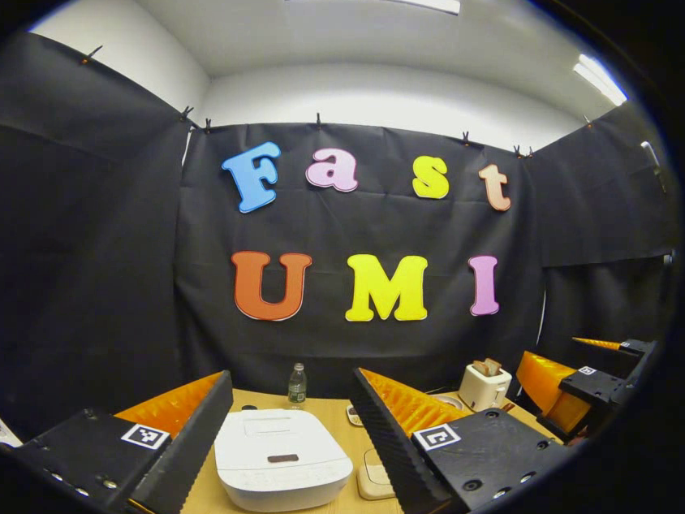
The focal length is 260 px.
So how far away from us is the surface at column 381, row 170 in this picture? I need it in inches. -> about 40.7in
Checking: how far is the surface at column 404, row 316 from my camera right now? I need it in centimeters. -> about 97.7cm
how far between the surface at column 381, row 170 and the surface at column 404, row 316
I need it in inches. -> about 26.8in
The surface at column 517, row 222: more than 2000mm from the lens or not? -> no
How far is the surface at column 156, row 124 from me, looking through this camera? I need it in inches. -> about 27.4in
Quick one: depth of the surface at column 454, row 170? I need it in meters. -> about 1.058m
